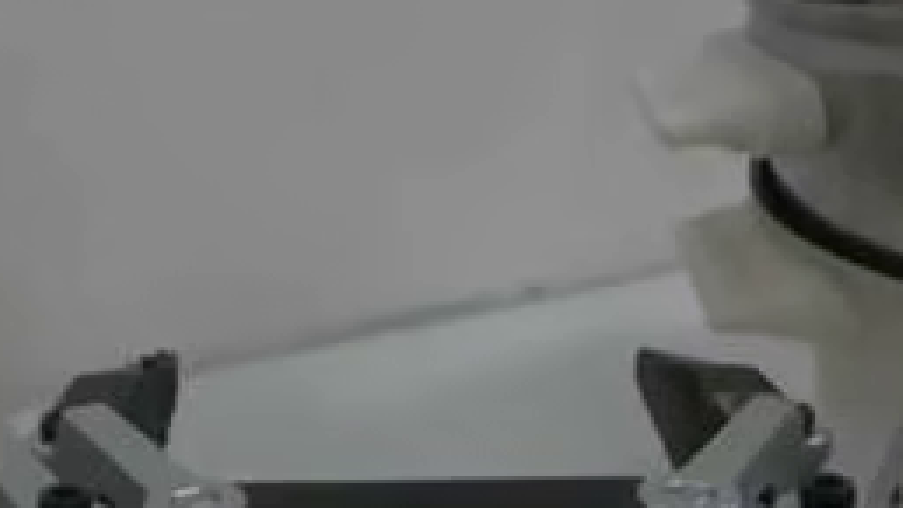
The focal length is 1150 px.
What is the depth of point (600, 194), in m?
0.69
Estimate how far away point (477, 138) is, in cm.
68.8
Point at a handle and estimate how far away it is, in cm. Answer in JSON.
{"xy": [733, 103], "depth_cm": 32.6}
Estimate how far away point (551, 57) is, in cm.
67.6
